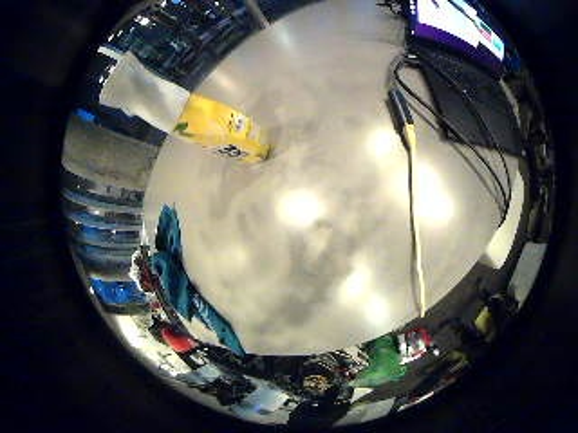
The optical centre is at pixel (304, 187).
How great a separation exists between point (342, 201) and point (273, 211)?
0.105m

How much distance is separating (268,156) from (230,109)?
102 mm

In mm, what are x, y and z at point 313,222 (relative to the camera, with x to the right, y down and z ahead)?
(8, 57, 182)

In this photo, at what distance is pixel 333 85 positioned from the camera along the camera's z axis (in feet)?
0.691

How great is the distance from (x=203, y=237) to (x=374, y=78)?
48.6 cm

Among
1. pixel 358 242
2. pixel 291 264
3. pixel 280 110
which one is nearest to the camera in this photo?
pixel 358 242

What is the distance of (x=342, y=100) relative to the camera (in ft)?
0.658

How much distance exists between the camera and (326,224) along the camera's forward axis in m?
0.176

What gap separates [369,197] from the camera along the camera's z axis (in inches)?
6.49

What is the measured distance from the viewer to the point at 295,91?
23.4 cm

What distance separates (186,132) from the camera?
0.108 m

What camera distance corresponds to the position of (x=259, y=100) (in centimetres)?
26.2

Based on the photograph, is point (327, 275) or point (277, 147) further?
point (277, 147)

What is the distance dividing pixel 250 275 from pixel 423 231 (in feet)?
0.915

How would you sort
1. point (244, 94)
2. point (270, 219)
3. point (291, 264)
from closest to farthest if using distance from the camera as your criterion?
point (291, 264)
point (270, 219)
point (244, 94)

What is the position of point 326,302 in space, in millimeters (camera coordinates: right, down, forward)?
(27, 176, 154)

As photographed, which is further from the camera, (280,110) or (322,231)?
(280,110)

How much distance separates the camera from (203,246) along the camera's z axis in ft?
0.817

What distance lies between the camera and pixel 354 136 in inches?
7.26

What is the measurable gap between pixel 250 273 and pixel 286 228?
118mm

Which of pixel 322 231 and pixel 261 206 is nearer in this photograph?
pixel 322 231

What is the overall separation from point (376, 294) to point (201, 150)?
482 mm

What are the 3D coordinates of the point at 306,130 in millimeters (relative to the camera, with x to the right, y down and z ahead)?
(-2, -82, 211)
